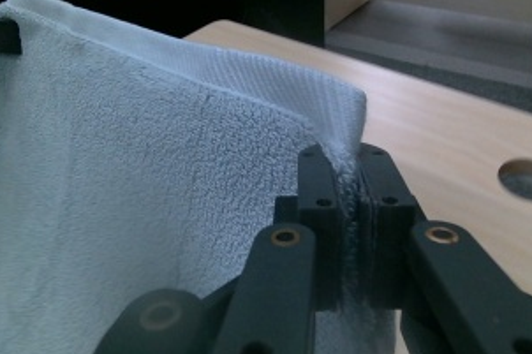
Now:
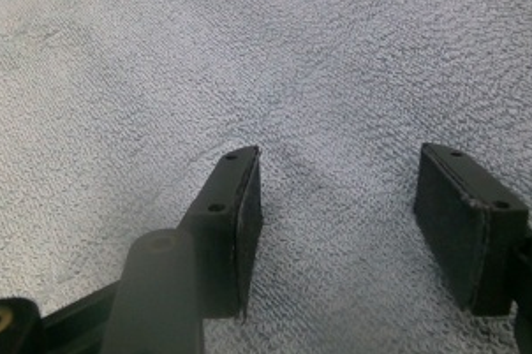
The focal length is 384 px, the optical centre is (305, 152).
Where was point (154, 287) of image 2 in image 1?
on the gripper
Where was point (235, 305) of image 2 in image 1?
on the gripper
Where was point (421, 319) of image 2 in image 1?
out of view
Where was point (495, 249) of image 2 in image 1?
on the gripper
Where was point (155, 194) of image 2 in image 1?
out of view
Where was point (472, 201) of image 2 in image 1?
on the gripper
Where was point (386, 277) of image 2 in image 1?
out of view
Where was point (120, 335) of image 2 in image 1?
on the gripper
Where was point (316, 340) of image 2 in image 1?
out of view
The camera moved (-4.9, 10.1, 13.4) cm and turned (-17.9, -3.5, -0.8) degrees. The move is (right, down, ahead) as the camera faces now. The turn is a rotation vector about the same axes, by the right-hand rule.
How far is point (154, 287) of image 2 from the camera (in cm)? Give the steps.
Match in image 1: it moves with the camera, so can't triangulate
Depth ≈ 5.7 cm
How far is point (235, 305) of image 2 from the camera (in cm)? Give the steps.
Match in image 1: it moves with the camera, so can't triangulate
Depth ≈ 7.6 cm
